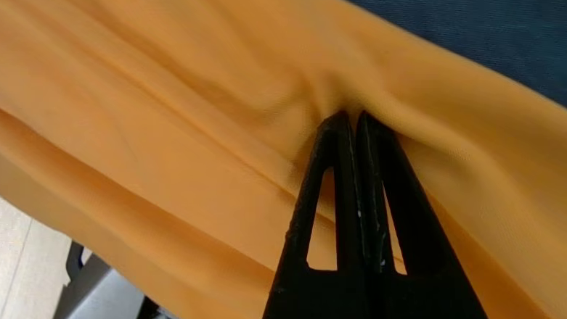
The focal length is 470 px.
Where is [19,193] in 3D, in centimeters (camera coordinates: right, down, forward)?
(-10.2, 1.3, 18.8)

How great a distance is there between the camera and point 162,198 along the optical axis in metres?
0.16

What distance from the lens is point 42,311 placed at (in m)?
1.14

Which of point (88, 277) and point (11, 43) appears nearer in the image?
point (11, 43)

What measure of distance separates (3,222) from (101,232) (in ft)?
3.53

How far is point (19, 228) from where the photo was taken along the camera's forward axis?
1.07 metres

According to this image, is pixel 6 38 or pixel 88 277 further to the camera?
pixel 88 277

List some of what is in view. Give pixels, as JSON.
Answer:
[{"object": "yellow cloth", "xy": [208, 100]}]

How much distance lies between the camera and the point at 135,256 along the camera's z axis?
0.17 metres

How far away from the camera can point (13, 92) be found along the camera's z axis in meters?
0.16

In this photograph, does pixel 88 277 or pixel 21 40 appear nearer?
pixel 21 40

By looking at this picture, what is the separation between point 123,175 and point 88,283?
57.6 cm

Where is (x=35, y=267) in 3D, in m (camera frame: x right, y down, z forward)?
(-0.556, 0.241, 1.095)

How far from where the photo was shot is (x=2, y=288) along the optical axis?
1160 mm

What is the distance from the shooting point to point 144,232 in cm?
16.6

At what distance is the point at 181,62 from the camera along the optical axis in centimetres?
14.1

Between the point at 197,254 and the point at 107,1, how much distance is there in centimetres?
8.6

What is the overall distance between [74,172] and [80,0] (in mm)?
60
